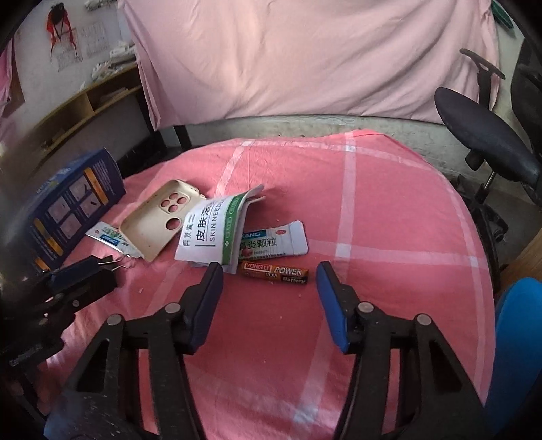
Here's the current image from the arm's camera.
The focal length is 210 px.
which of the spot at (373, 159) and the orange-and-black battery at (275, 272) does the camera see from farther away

That's the spot at (373, 159).

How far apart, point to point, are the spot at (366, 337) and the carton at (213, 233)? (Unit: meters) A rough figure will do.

Close to 0.10 metres.

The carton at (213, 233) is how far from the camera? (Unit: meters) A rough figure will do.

Looks like 0.12 metres.

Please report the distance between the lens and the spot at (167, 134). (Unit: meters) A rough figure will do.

1.33 metres.

